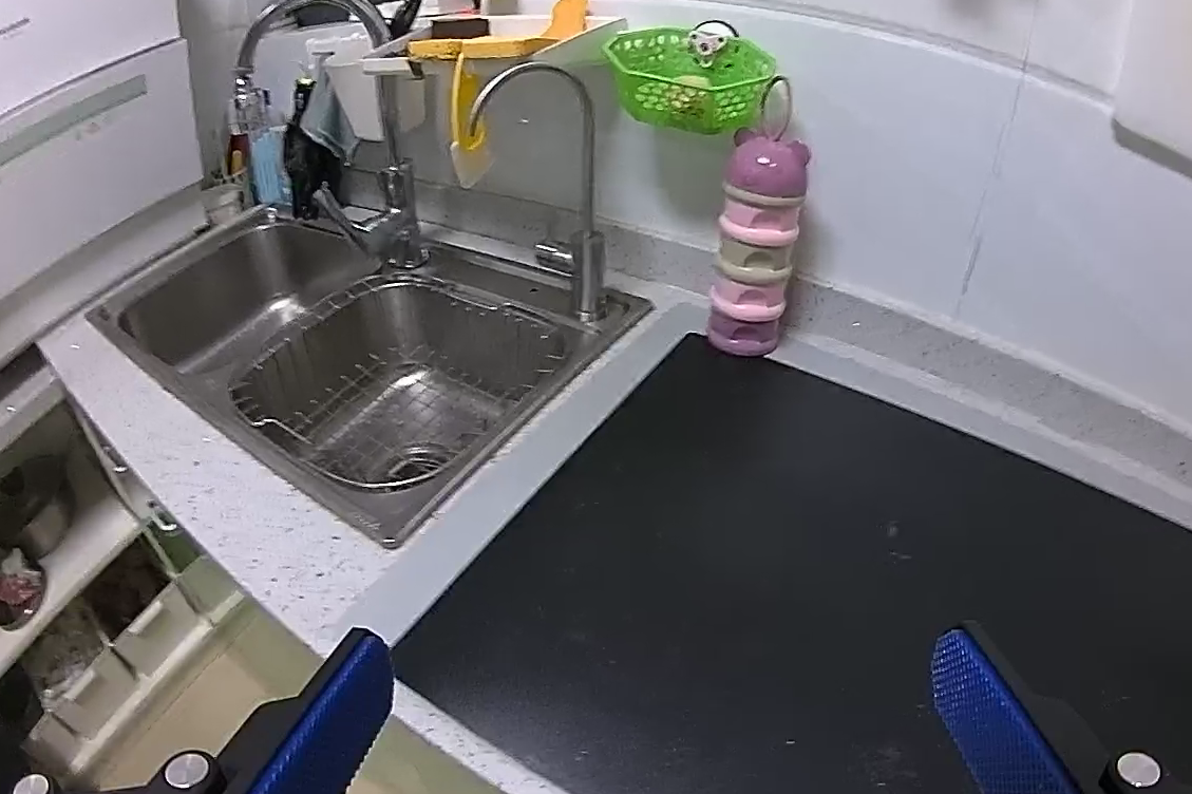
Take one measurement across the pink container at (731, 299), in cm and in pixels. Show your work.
Actual size ≈ 7.4 cm
Edges: (710, 297), (786, 306)
Size in the image = √((786 − 710)² + (306 − 297)²) = 77 px
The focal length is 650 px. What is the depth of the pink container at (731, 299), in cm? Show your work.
Distance from the camera = focal length × actual size ÷ size in the image = 650 × 7.4 ÷ 77 = 62.5 cm
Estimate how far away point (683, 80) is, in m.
0.490
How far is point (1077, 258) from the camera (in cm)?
49.5
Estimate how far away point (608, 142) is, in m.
0.673
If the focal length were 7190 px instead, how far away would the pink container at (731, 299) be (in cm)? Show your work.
Distance from the camera = focal length × actual size ÷ size in the image = 7190 × 7.4 ÷ 77 = 691.0 cm
